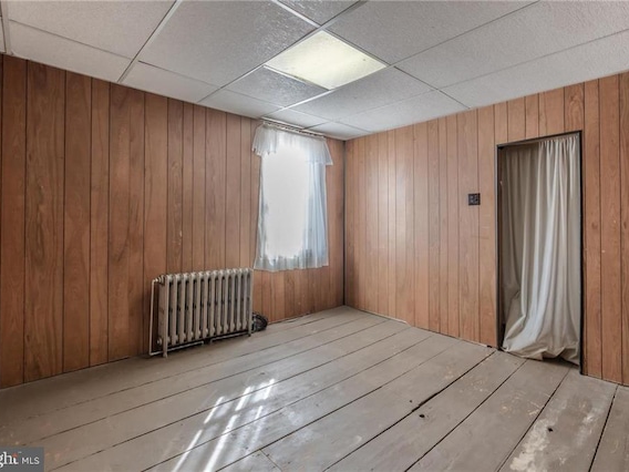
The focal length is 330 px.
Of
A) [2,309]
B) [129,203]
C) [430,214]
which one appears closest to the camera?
[2,309]

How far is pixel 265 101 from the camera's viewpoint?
10.2ft

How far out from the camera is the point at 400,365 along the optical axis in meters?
2.77

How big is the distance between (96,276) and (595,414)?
3715mm

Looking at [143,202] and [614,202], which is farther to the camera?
[143,202]

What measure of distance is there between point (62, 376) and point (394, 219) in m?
3.46

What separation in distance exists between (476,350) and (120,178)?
3.56m

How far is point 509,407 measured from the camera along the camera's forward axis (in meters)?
2.14

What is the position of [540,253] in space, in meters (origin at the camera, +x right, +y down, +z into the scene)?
(2.13, 0.16, 3.05)

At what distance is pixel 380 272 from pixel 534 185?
1.91 m

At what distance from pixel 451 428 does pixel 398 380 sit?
60 centimetres

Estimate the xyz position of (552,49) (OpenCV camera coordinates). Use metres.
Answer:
(1.54, -1.21, 2.10)

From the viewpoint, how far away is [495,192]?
310 centimetres

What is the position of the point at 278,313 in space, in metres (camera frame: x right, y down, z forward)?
(-0.43, 0.92, 3.97)

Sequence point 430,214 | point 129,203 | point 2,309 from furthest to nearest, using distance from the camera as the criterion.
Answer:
point 430,214 > point 129,203 > point 2,309

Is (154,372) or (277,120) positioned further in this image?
(277,120)

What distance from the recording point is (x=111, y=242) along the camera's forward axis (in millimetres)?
2812

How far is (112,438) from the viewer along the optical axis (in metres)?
1.83

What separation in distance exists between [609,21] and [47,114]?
12.2 feet

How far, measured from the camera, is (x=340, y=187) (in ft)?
15.1

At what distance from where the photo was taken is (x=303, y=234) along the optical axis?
13.4ft

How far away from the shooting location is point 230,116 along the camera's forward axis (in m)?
3.51

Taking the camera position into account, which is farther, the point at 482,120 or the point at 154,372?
the point at 482,120
